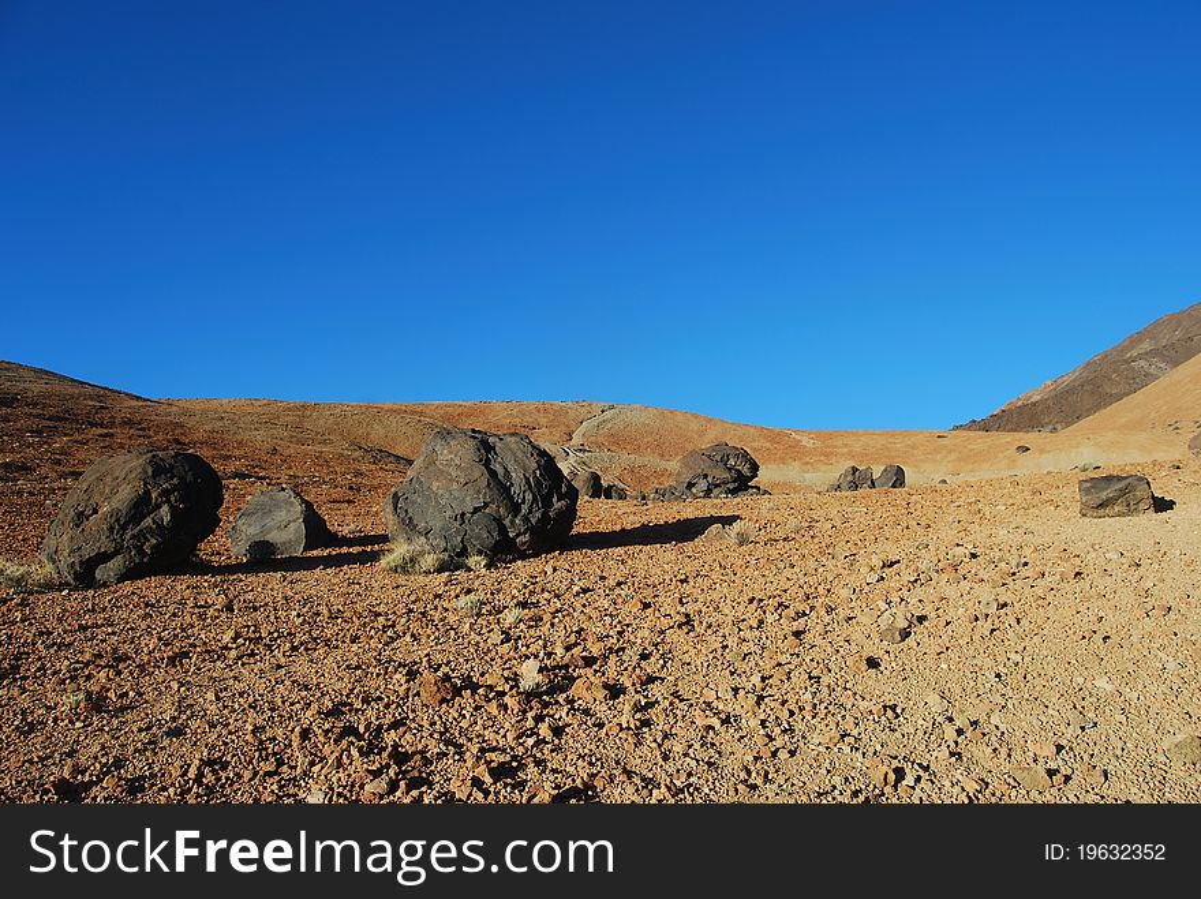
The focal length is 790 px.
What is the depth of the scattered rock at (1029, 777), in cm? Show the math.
Edge pixels: (1012, 778), (1051, 778)
Real size ~ 21.8 cm
Apparent size = 1051 - 1012 = 39 px
Depth = focal length * real size / apparent size = 790 * 21.8 / 39 = 441.6 cm
